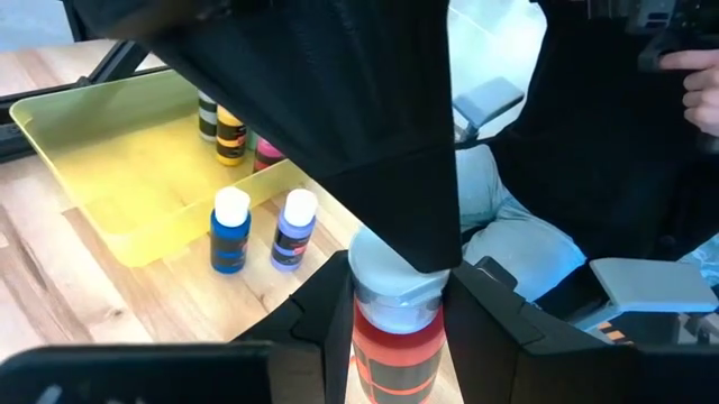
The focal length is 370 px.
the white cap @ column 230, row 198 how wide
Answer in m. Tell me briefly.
The white cap @ column 230, row 198 has a width of 0.027 metres.
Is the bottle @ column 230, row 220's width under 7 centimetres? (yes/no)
Yes.
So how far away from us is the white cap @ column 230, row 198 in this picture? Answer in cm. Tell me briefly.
The depth of the white cap @ column 230, row 198 is 29.9 centimetres.
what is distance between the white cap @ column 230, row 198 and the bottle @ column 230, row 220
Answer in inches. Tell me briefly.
The white cap @ column 230, row 198 and the bottle @ column 230, row 220 are 0.8 inches apart.
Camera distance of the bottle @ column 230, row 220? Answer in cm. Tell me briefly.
From where the picture was taken, the bottle @ column 230, row 220 is about 30.4 centimetres away.
